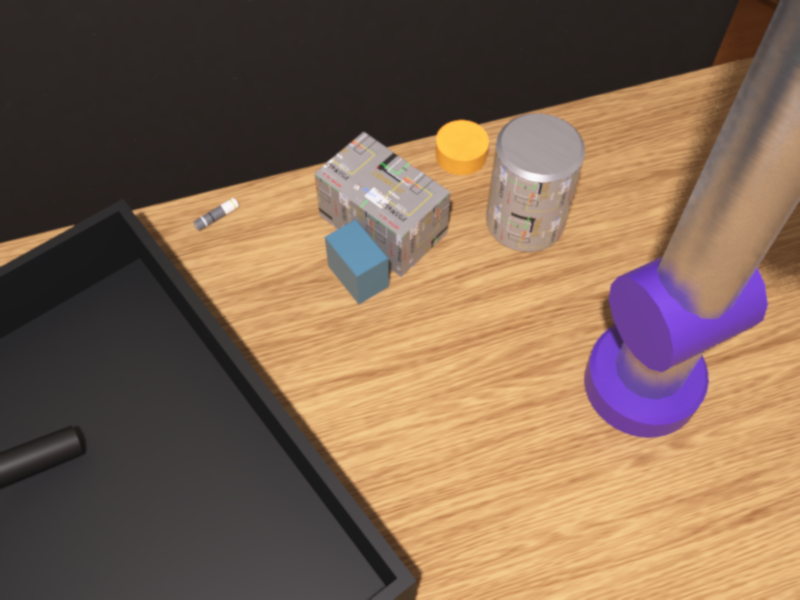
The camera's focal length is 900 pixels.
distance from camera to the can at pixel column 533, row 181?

28.8 inches

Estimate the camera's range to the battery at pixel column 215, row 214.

32.7 inches

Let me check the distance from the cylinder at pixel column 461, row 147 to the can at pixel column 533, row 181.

5.7 inches

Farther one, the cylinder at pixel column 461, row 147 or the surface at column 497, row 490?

The cylinder at pixel column 461, row 147

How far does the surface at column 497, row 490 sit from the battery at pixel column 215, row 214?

14.1 inches

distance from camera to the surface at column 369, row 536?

24.1 inches

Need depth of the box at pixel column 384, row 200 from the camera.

30.3 inches

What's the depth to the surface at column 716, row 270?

21.6 inches

